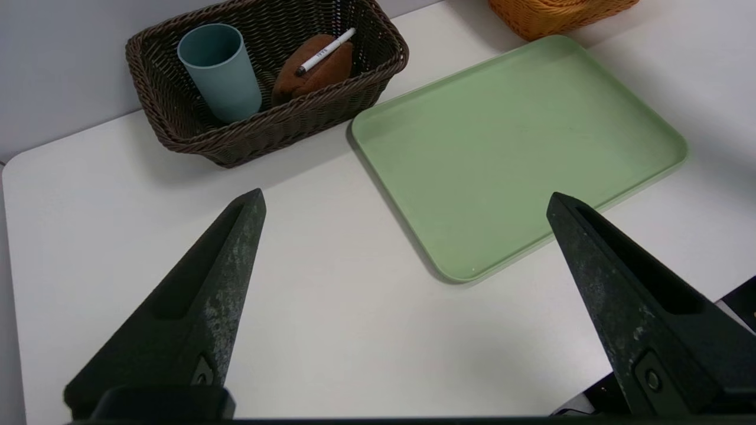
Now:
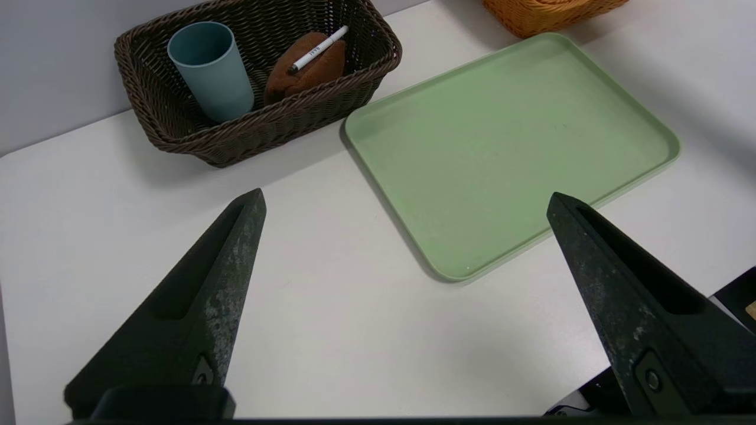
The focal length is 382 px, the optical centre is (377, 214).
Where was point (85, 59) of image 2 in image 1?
[97, 60]
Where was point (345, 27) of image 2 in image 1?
[352, 29]
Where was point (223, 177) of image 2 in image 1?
[230, 178]
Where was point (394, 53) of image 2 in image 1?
[401, 55]
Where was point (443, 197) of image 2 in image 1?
[449, 198]
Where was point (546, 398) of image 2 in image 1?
[551, 400]
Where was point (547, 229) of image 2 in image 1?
[551, 230]
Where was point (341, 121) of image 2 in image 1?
[348, 123]
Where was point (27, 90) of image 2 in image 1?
[40, 91]
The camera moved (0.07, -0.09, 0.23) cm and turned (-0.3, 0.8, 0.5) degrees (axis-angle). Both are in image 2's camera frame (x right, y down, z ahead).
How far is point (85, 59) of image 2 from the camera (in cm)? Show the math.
Same point in image 1: (97, 60)
Lens distortion: small
Without the rotation = (97, 60) rotated by (0.3, -0.8, -0.5) degrees = (87, 59)
Disparity in x = 87 − 85 = 2 px, too small to triangulate
Depth by eye ≈ 45.2 cm
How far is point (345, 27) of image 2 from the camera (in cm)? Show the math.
Same point in image 1: (352, 29)
Lens distortion: small
Without the rotation = (352, 29) rotated by (0.3, -0.8, -0.5) degrees = (345, 27)
Disparity in x = 345 − 345 = 0 px, too small to triangulate
Depth by eye ≈ 50.4 cm
